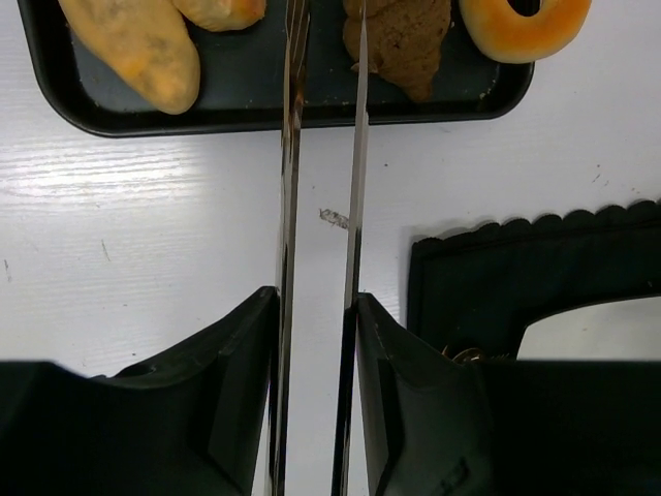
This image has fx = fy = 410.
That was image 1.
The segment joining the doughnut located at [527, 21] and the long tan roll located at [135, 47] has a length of twenty-five centimetres.
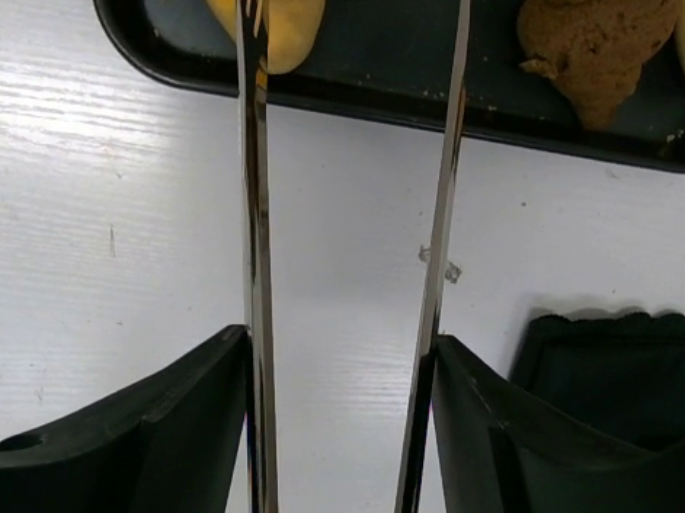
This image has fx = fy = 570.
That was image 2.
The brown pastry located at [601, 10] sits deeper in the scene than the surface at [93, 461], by eighteen centimetres.
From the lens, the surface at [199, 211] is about twenty-nine centimetres away.
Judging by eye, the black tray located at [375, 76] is twenty-nine centimetres from the camera.
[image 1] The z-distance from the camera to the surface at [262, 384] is thirteen centimetres.
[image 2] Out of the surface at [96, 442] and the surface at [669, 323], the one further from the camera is the surface at [669, 323].
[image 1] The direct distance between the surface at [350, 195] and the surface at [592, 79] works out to twenty-four centimetres.
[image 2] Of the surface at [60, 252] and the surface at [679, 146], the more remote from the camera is the surface at [679, 146].
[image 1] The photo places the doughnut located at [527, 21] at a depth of twenty-seven centimetres.
